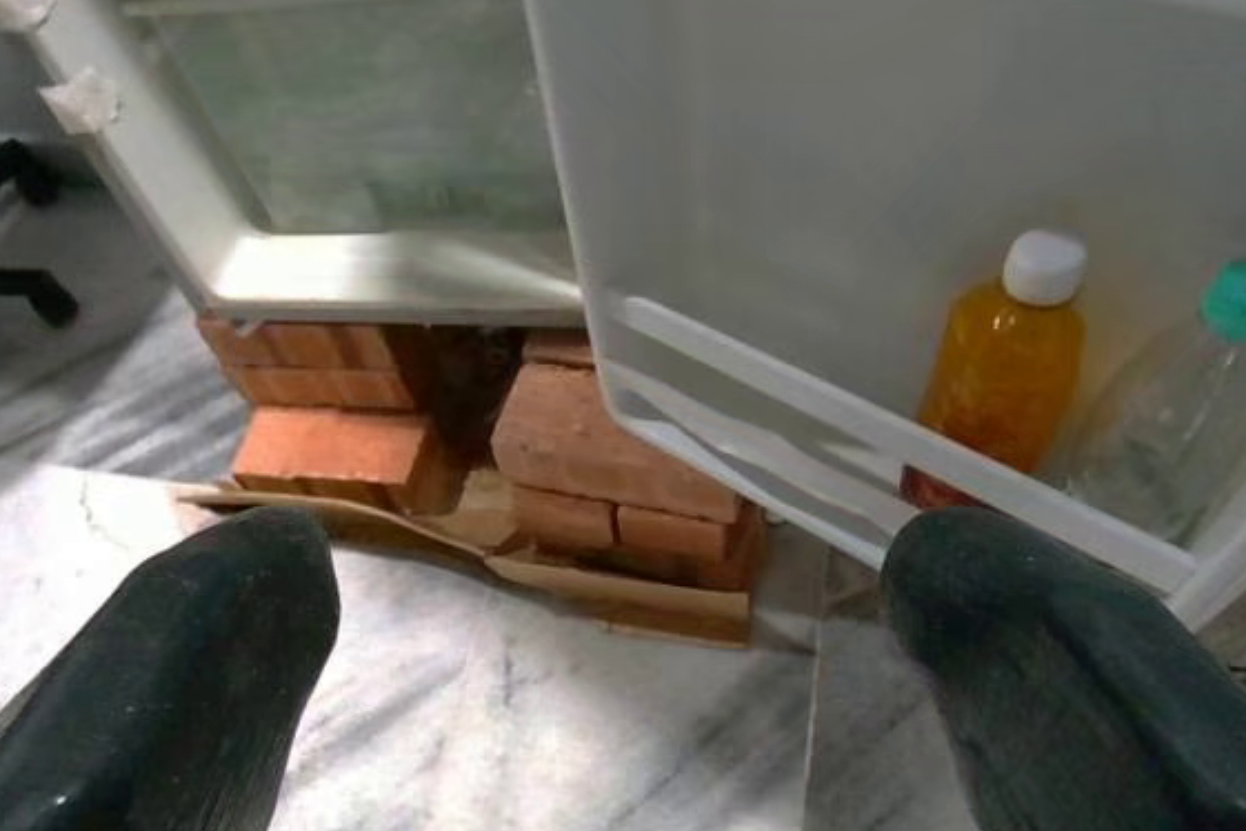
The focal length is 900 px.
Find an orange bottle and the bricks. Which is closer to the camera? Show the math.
Orange bottle: at (1000, 363), depth ~ 39.5 cm
Bricks: at (611, 449), depth ~ 72.4 cm
Compare the depths: 39.5 < 72.4
Closer: orange bottle
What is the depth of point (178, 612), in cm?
6.9
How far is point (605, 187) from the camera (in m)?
0.459
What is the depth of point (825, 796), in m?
0.737
